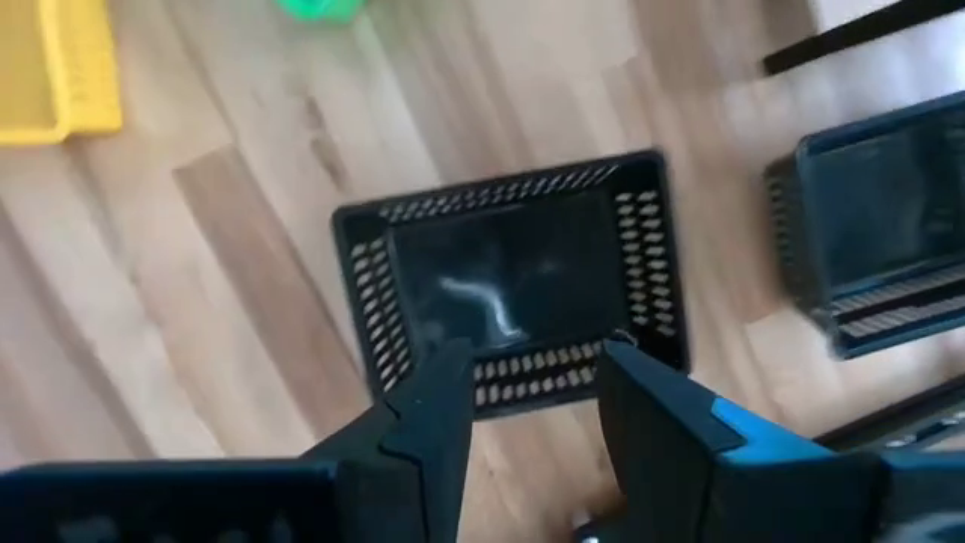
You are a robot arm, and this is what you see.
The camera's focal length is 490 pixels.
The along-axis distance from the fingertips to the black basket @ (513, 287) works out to 0.165 m.
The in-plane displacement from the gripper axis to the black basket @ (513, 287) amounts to 0.002 m to the right and 0.051 m down.
